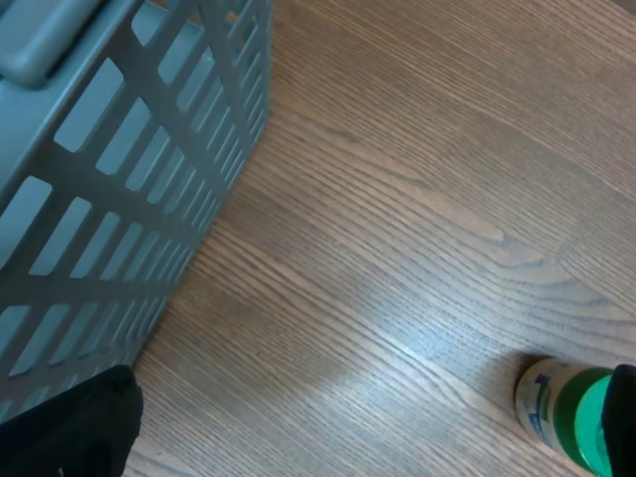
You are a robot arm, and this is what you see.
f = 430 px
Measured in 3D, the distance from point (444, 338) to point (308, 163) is 18.0 centimetres.
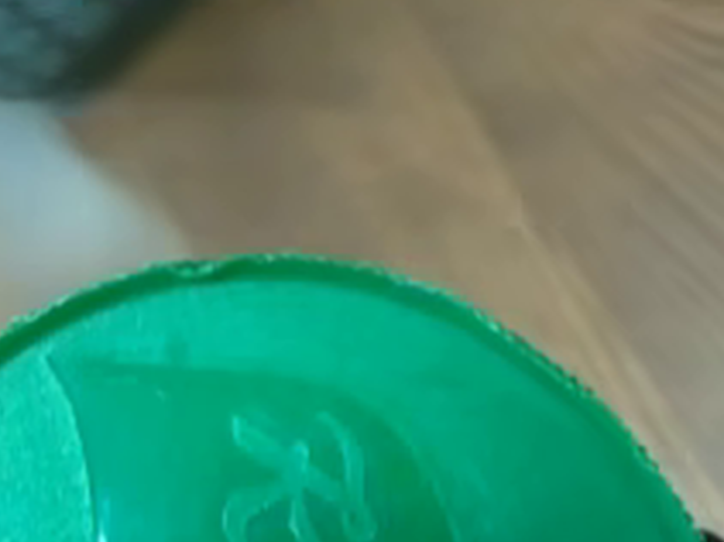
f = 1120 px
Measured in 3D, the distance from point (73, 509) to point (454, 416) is 2.6 centimetres.
